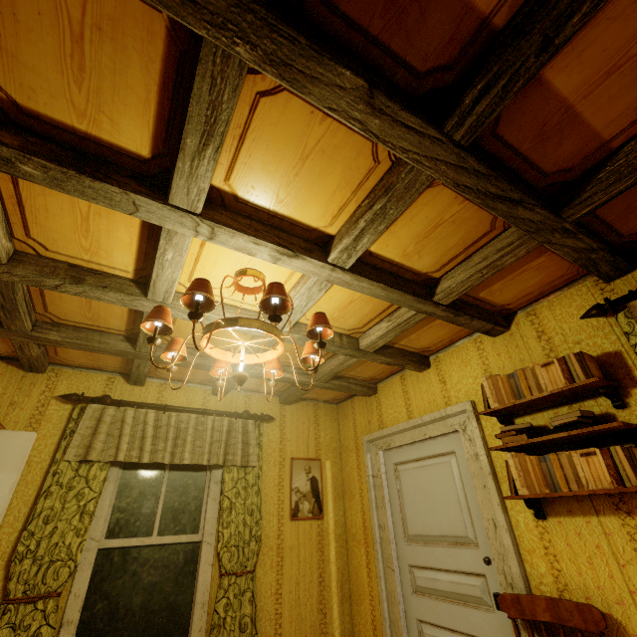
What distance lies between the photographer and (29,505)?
2.56 meters

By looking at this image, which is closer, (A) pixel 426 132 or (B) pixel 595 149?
(A) pixel 426 132

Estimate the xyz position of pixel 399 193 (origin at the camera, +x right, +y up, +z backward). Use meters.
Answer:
(0.37, 0.57, -1.46)

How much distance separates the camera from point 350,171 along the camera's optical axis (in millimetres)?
1479

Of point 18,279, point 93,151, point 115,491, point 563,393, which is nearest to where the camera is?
point 93,151

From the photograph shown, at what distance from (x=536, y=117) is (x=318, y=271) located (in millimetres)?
1198

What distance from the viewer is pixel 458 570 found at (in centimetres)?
255

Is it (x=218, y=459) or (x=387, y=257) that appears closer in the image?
(x=387, y=257)

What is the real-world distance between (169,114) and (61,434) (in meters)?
2.99

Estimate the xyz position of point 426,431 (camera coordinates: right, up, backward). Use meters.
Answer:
(1.04, -1.09, -3.07)

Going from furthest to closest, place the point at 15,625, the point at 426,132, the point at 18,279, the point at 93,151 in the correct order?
the point at 15,625
the point at 18,279
the point at 93,151
the point at 426,132

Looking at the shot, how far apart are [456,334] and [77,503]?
11.6 ft

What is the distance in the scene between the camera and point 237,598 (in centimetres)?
286

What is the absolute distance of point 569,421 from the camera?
6.21ft

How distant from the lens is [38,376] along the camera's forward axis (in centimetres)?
297

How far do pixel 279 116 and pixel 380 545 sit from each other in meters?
3.74

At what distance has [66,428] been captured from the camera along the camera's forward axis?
9.50ft

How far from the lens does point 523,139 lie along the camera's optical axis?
1.38 metres

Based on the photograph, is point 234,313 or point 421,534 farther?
point 421,534

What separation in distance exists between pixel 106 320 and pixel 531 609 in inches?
135

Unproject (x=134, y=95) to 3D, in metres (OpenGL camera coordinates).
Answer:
(-0.68, 0.83, -1.18)

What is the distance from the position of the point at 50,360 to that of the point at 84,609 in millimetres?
2083

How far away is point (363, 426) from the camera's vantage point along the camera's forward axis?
3902 mm
